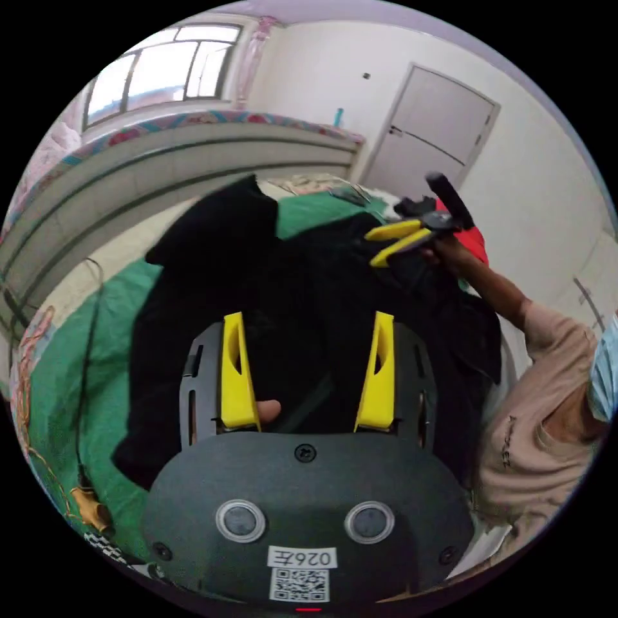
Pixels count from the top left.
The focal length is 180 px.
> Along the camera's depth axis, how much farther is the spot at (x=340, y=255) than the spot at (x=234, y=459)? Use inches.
The spot at (x=340, y=255) is 15.1 in farther back.
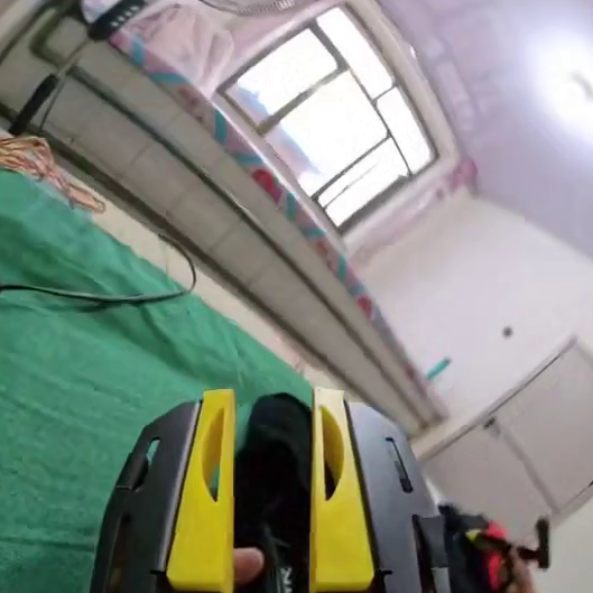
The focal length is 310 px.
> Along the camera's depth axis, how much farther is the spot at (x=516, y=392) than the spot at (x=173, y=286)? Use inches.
The spot at (x=516, y=392) is 81.6 in farther back.
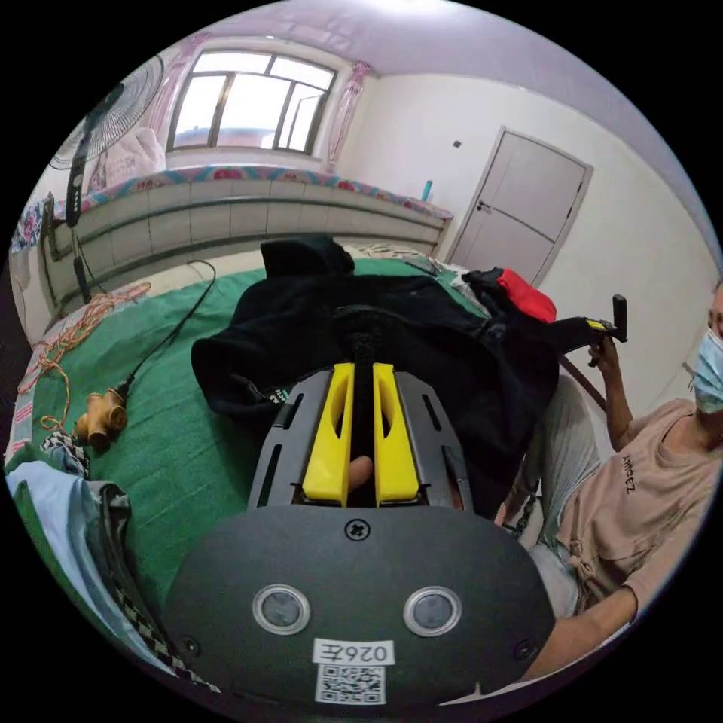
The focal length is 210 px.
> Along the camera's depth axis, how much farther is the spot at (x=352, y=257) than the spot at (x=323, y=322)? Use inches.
The spot at (x=352, y=257) is 18.3 in farther back.
